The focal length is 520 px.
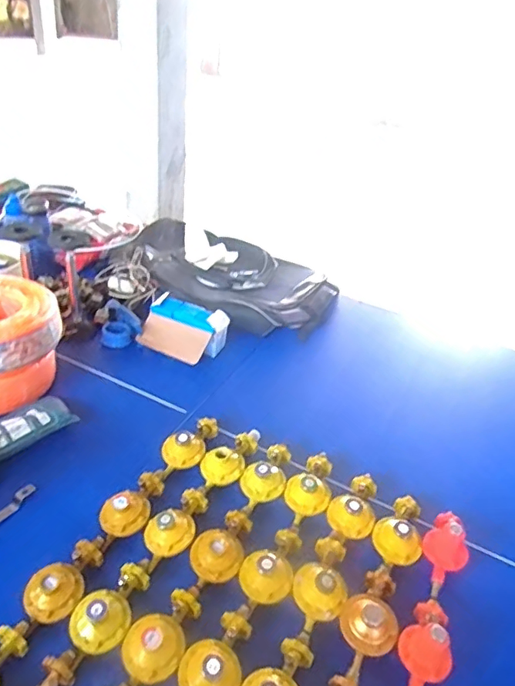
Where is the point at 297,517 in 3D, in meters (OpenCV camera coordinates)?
(0.072, 0.313, 0.944)

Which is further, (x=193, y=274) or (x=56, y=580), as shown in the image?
(x=193, y=274)

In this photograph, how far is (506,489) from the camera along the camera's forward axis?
110.2 centimetres

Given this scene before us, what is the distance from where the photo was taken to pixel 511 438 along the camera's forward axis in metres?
1.264

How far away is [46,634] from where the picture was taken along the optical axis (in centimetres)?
73.2

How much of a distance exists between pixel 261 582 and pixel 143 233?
4.182 feet

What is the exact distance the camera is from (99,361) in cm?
133.1

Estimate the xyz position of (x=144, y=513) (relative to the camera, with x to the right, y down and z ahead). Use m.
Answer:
(-0.195, 0.293, 0.891)

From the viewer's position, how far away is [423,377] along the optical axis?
4.645 ft

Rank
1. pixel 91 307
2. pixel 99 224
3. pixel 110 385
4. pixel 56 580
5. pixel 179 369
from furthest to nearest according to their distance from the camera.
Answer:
pixel 99 224, pixel 91 307, pixel 179 369, pixel 110 385, pixel 56 580

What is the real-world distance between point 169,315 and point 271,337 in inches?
11.18

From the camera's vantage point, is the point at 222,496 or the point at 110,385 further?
the point at 110,385

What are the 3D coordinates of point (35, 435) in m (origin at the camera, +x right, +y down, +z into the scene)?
(-0.445, 0.186, 1.028)

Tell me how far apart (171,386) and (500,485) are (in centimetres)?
75.8

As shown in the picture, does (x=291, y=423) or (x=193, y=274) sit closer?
(x=291, y=423)

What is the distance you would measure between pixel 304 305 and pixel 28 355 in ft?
2.569

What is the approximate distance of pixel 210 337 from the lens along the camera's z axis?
130.4 cm

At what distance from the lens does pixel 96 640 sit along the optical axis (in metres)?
0.721

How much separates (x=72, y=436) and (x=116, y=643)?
0.433 metres

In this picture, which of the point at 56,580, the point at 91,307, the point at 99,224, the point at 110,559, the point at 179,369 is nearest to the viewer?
the point at 56,580

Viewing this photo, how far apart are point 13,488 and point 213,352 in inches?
22.65

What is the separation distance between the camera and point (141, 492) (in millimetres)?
926

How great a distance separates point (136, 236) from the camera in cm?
173.8
